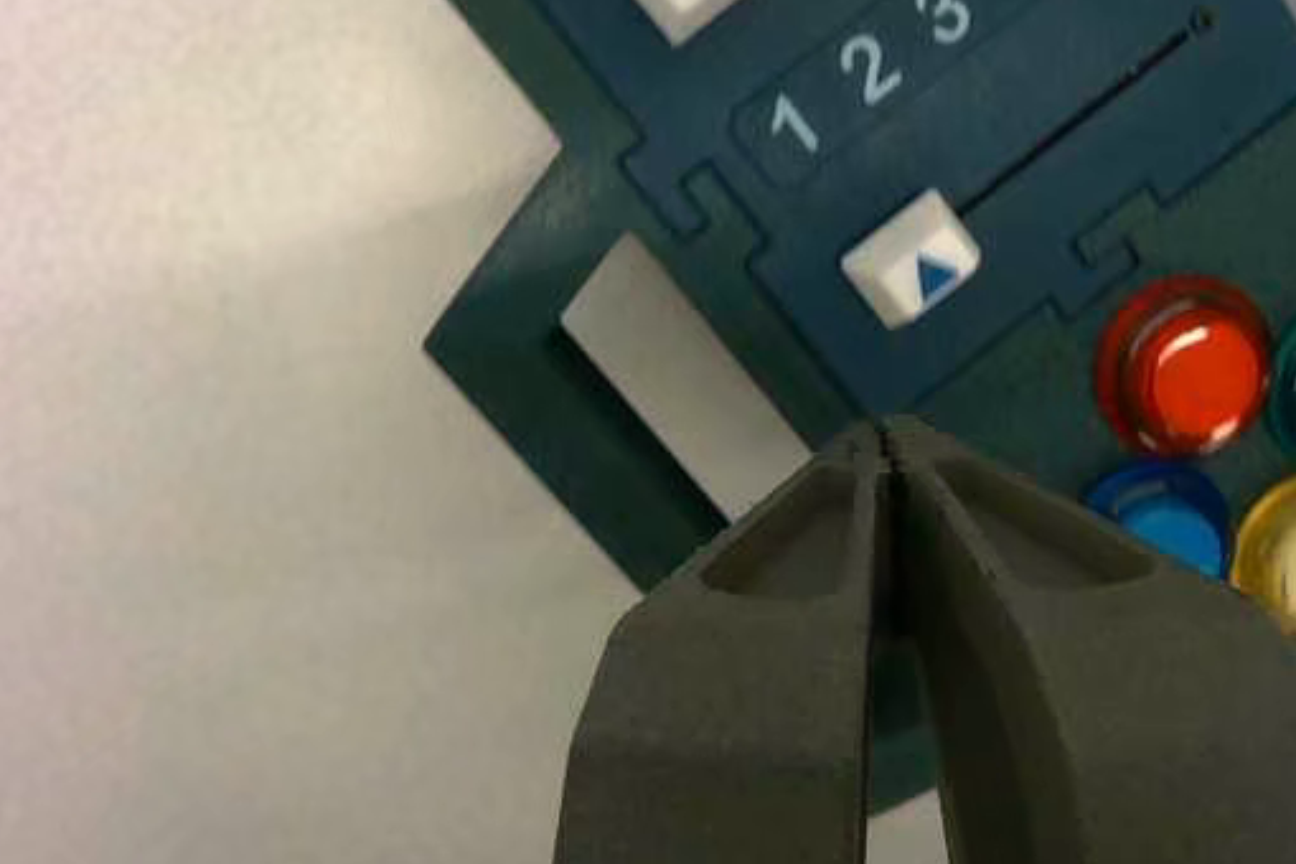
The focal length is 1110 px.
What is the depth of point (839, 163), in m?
0.175
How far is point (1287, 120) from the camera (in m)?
0.189
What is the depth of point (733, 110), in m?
0.171
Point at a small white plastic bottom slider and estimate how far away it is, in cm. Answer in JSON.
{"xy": [913, 257], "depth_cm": 16.6}
